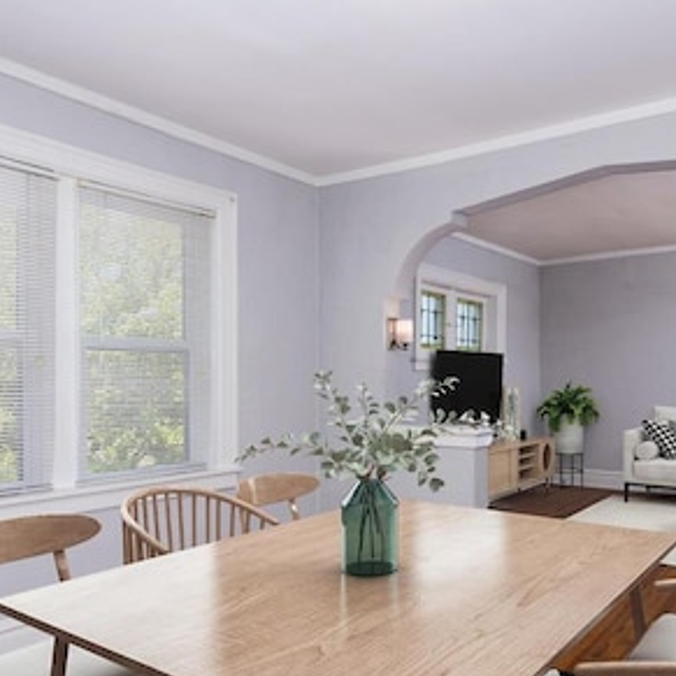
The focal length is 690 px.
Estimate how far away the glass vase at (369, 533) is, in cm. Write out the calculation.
Edge pixels: (369, 477), (369, 577)
Real size ≈ 25.3 cm
Apparent size = 577 - 477 = 100 px
Distance from the camera = focal length * real size / apparent size = 690 * 25.3 / 100 = 174.6 cm
